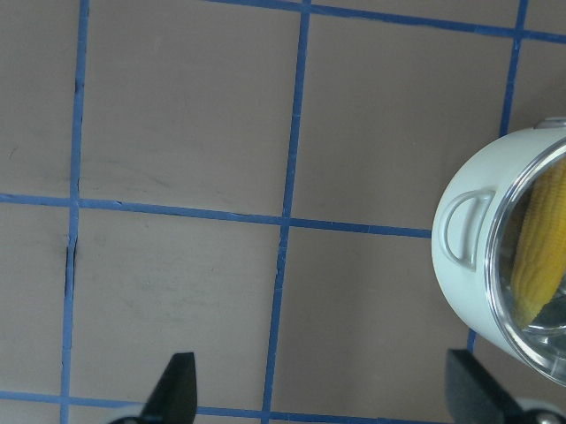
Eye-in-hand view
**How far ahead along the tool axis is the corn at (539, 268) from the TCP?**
For the fingertips to be even with the corn at (539, 268), the arm must advance 9.6 inches.

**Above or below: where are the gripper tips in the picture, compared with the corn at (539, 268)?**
The gripper tips appear below the corn at (539, 268) in the picture.

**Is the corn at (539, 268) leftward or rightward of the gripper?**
The side of the gripper that the corn at (539, 268) is on is the right.

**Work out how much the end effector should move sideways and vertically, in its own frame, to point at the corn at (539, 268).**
Aligning the claw with the corn at (539, 268) in the tool frame takes 9.5 inches to the right and 0.9 inches down.

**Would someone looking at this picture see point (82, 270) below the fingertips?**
No.

